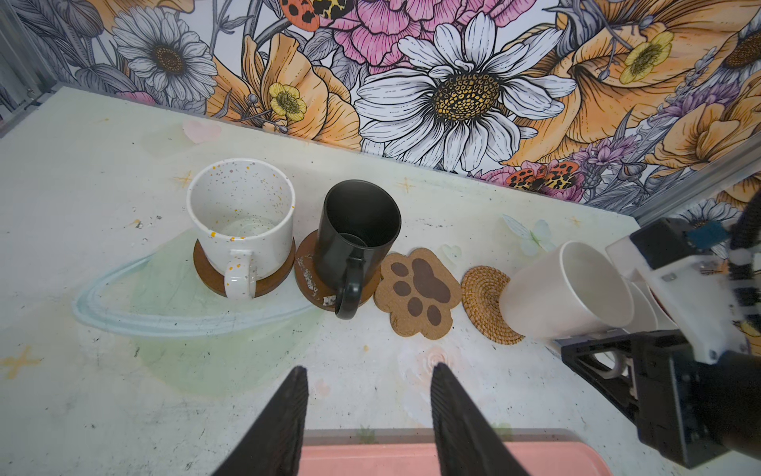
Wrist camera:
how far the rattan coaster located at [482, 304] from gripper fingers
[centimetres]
The rattan coaster is 31.9 cm away.
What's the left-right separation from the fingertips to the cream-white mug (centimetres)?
Maybe 18.8 cm to the right.
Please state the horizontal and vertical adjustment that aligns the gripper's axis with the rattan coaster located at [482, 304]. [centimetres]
Shift 15.8 cm to the right and 16.5 cm down.
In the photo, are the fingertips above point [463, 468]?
Yes.
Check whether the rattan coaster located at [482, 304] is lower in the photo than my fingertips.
No.
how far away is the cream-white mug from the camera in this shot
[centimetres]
Depth: 25.6 cm.
